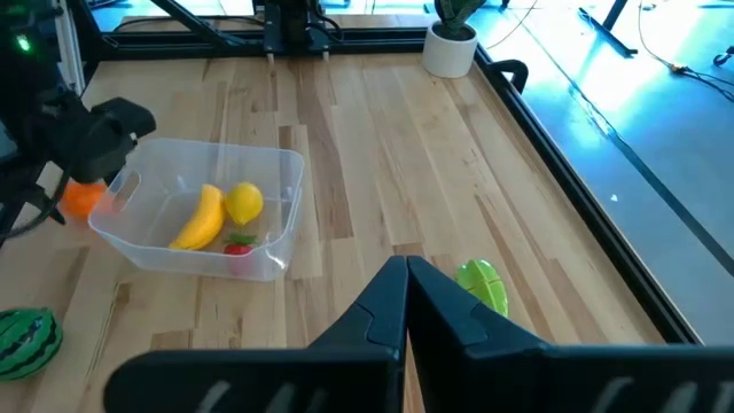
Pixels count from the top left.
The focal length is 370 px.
Is the yellow lemon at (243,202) located right of the jaws in this frame? no
Gripper stays still; the banana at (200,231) moves. Left or right in the image to align? right
